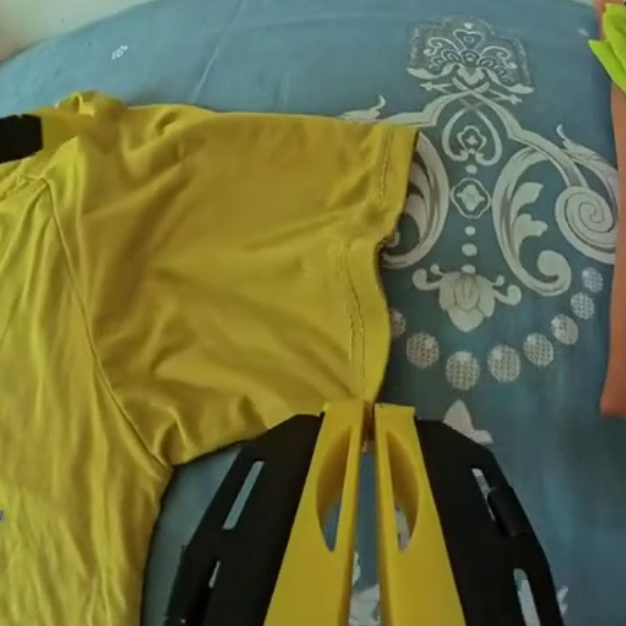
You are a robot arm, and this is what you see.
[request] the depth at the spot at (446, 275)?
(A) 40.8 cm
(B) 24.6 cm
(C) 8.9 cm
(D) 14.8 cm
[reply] B
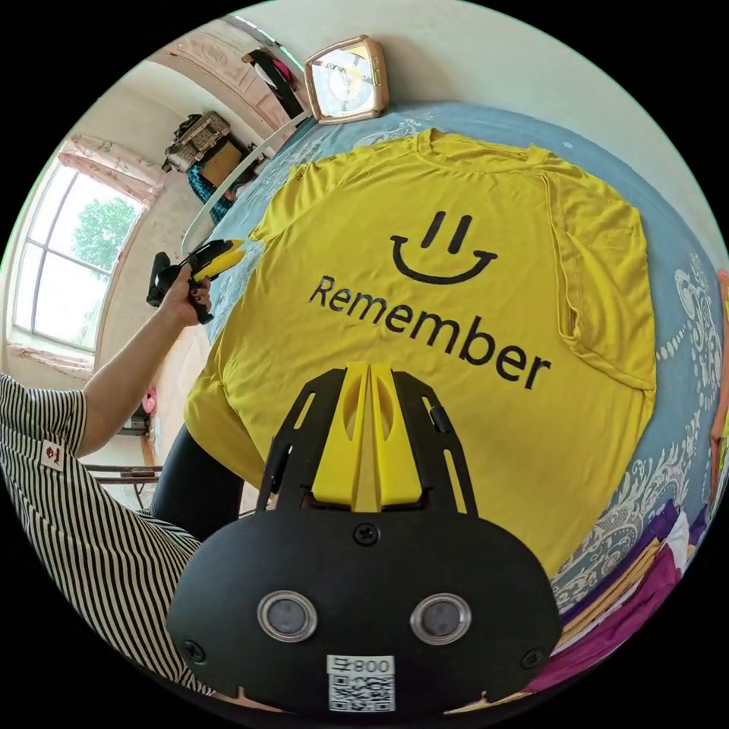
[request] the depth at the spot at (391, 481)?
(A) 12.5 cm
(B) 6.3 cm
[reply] B
